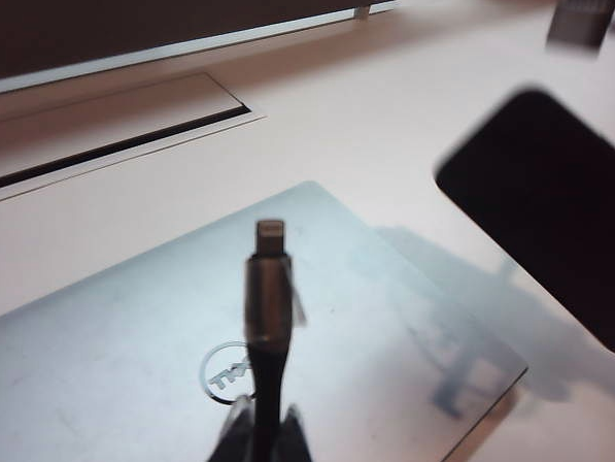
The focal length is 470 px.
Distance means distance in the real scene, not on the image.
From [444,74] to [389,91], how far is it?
0.358 feet

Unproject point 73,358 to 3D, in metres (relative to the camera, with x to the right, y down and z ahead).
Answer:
(-0.134, 0.073, 0.271)

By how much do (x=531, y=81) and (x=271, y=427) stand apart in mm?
720

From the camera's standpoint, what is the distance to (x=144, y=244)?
364mm

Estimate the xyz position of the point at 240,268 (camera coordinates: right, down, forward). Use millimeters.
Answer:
(-48, 27, 335)

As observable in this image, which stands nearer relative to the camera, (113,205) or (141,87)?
(113,205)

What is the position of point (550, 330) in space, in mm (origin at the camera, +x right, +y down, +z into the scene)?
(188, 77, 361)

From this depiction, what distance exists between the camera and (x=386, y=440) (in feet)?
0.86

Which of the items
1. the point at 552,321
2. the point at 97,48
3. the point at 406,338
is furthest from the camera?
the point at 97,48

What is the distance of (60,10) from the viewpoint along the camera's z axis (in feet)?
1.48

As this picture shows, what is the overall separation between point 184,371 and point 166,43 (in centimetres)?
41.9

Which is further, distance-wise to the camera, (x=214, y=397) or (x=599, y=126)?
(x=599, y=126)

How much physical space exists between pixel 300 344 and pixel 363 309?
0.177 ft

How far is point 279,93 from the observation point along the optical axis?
1.823 feet

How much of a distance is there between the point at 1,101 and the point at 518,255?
48.8 centimetres

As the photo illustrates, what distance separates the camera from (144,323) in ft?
0.96

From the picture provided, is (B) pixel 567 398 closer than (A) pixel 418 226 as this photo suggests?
Yes

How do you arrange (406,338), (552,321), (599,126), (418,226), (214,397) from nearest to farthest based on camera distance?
(214,397), (406,338), (552,321), (418,226), (599,126)

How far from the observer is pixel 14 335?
0.28 metres

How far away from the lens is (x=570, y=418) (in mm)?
311

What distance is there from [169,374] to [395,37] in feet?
2.06

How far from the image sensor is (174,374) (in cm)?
27.3

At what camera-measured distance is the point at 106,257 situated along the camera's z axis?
1.150 feet
